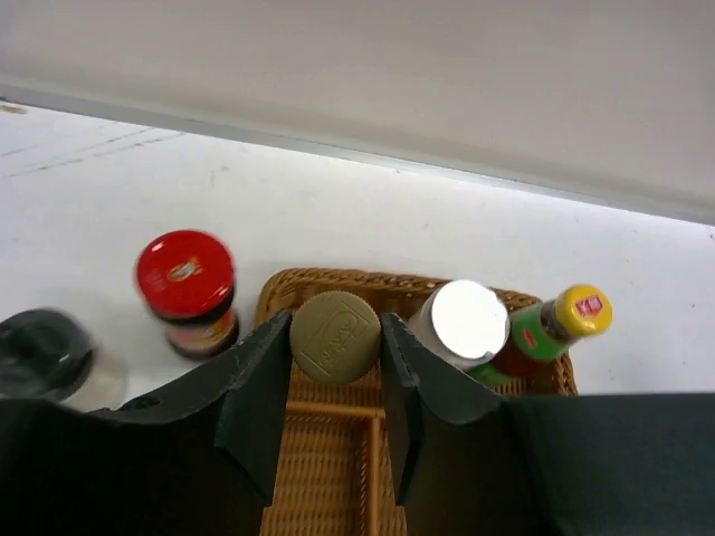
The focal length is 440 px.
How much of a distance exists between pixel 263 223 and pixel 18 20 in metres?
0.33

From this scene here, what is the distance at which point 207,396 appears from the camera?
7.8 centimetres

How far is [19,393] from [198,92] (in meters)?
0.39

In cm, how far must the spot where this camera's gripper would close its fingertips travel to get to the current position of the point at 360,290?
26.2

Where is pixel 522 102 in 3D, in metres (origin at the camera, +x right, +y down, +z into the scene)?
(0.196, -0.195, 0.490)

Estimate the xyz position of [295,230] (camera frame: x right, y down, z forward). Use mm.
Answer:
(-60, -49, 487)

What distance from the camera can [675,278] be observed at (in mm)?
566

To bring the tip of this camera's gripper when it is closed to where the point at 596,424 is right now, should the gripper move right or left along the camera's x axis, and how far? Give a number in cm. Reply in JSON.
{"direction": "right", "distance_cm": 2.3}

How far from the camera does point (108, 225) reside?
448 mm

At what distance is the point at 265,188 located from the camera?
50.6 cm

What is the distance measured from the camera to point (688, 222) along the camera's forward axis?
2.037 ft

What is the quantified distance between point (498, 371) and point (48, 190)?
0.48 meters

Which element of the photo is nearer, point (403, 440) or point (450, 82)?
point (403, 440)

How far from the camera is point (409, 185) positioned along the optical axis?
549mm

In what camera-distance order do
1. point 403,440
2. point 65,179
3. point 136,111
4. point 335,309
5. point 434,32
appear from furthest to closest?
point 136,111
point 65,179
point 434,32
point 335,309
point 403,440

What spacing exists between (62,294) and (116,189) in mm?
128

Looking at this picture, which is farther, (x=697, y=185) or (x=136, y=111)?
(x=697, y=185)

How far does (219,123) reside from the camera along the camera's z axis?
550mm

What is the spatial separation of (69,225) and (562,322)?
45.9cm

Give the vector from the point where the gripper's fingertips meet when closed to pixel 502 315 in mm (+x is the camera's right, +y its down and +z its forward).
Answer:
(111, 12, 153)

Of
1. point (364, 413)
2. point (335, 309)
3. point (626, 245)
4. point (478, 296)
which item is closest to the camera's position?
point (335, 309)

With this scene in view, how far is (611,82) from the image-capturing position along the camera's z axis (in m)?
0.46

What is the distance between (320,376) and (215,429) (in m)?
0.06

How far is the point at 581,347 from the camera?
489 mm

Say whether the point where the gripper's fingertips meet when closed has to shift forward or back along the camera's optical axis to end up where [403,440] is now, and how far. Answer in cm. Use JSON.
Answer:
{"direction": "back", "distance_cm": 6.4}

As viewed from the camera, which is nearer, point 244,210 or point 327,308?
point 327,308

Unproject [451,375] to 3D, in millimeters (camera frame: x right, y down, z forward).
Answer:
(21, 21, 89)
